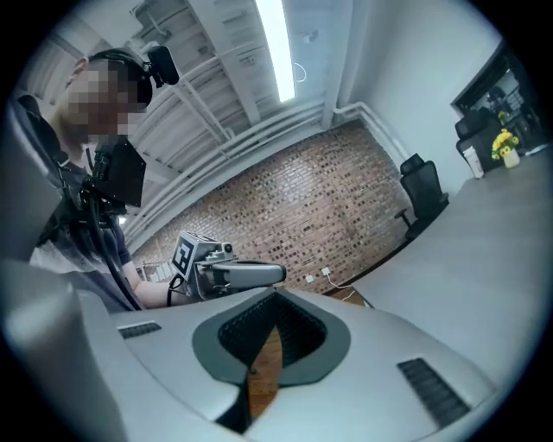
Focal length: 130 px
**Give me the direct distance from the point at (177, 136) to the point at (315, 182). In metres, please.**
Approximately 2.14 m.

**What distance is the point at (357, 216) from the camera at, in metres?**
Approximately 1.71 m.

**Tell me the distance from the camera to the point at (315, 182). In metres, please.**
Approximately 1.85 m.

